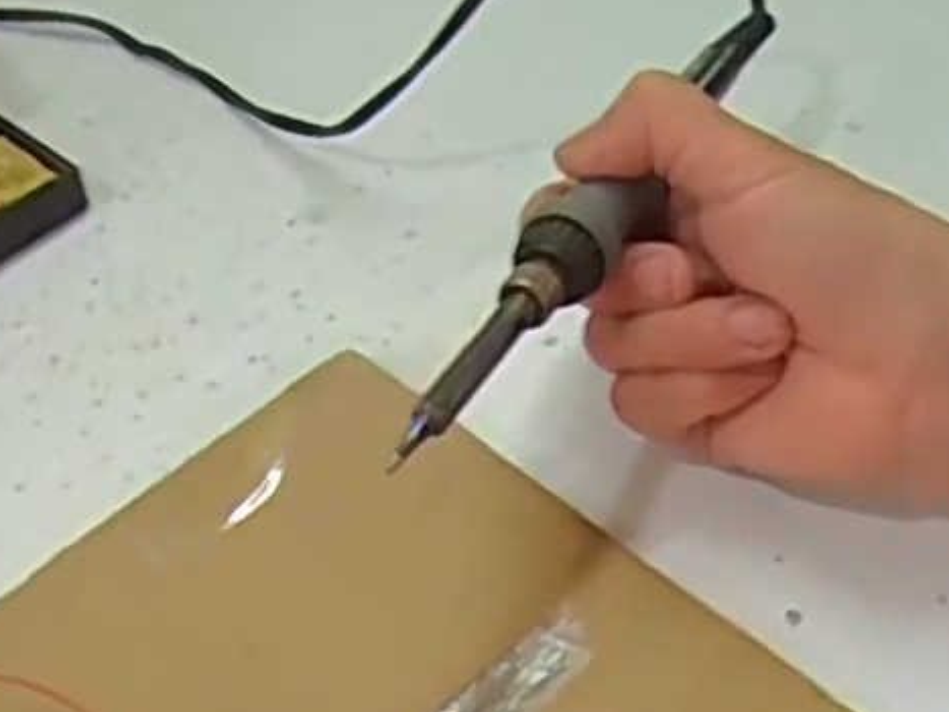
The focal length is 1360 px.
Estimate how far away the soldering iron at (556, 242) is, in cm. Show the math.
Opposite edges: (770, 16), (391, 471)
Physical span across the view ~ 14.3 cm
Span in pixels = sqrt((770 - 391)**2 + (471 - 16)**2) = 592 px
Depth = focal length * physical span / span in pixels = 1360 * 14.3 / 592 = 32.9 cm
